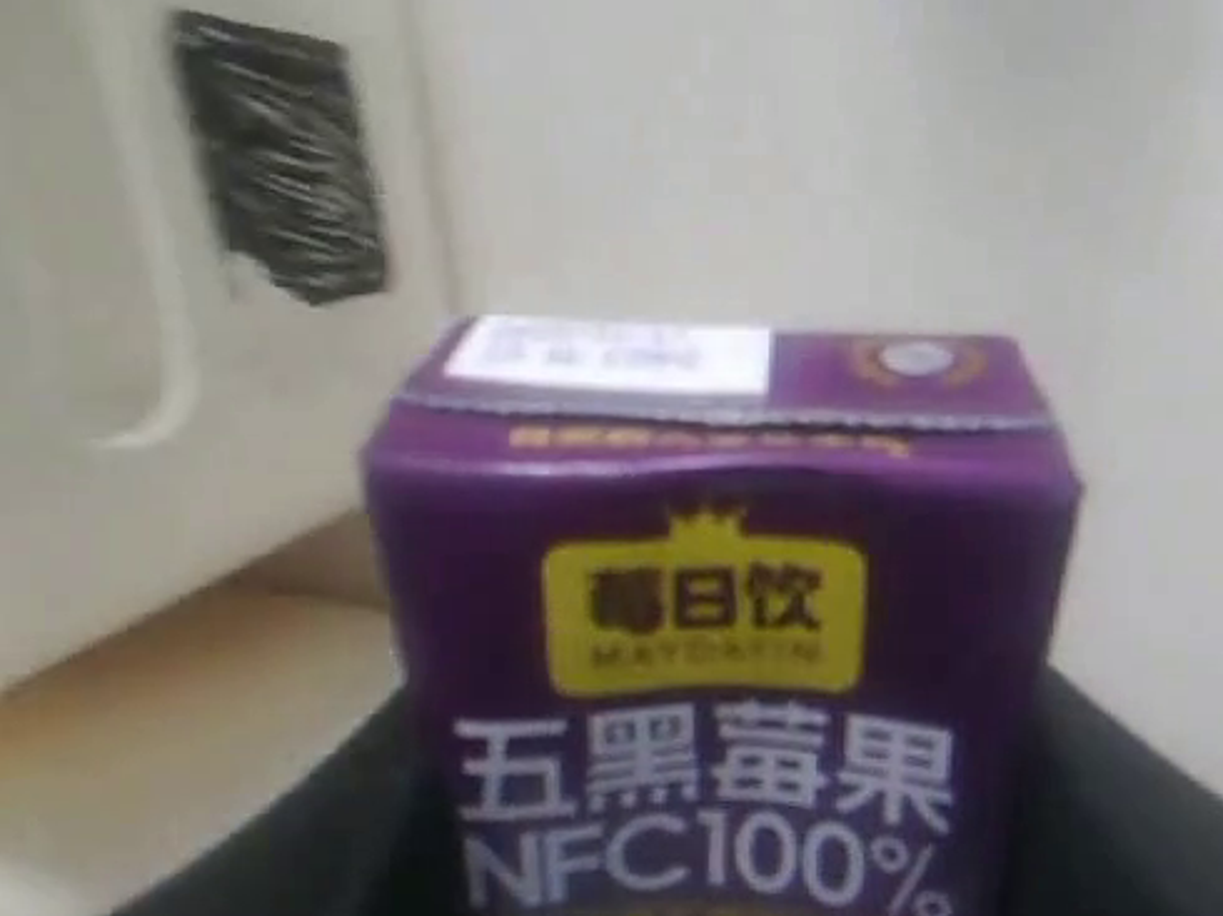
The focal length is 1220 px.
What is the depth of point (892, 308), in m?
0.261
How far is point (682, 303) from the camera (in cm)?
28.1
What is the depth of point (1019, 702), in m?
0.091
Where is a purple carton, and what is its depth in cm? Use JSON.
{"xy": [722, 580], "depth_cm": 8.7}
